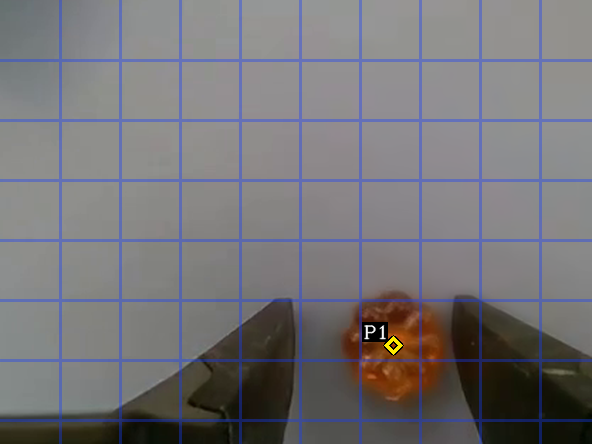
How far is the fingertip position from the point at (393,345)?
8 millimetres.

